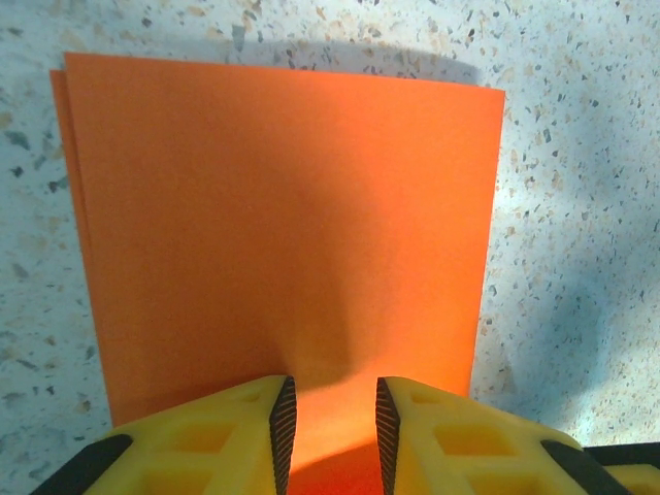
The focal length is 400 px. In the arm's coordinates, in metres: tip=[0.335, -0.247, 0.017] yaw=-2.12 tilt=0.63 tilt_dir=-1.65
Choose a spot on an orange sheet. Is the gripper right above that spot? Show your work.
Orange sheet: pixel (281, 221)
Going straight down, the gripper lands at: (323, 384)
Gap right in the picture ≈ -0.011 m
Gap up in the picture ≈ 0.040 m
Picture right, in the arm's axes = (cos(yaw), sin(yaw)) = (cos(-2.12), sin(-2.12)) = (-0.522, -0.853)
Picture up, in the arm's axes = (-sin(yaw), cos(yaw)) = (0.853, -0.522)
Move = gap right · picture right + gap up · picture up = -0.011 · (-0.522, -0.853) + 0.040 · (0.853, -0.522) = (0.040, -0.011) m
New position = tip + move = (0.335, -0.247) + (0.040, -0.011) = (0.375, -0.258) m
Length of the move = √(0.040² + (-0.011)²) = 0.041 m
Lined up (within 0.02 m)? 0.041 ≥ 0.02, so no
